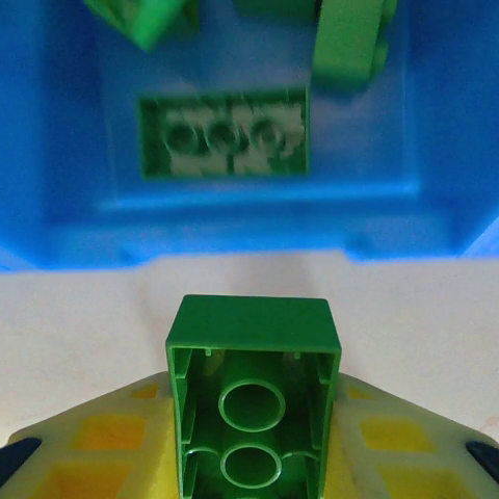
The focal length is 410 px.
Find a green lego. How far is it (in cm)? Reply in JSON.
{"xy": [255, 361], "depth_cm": 8.2}
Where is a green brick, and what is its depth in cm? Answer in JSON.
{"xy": [351, 44], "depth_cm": 12.9}
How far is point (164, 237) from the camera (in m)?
0.13
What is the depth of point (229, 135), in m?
0.15
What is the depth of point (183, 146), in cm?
15.3
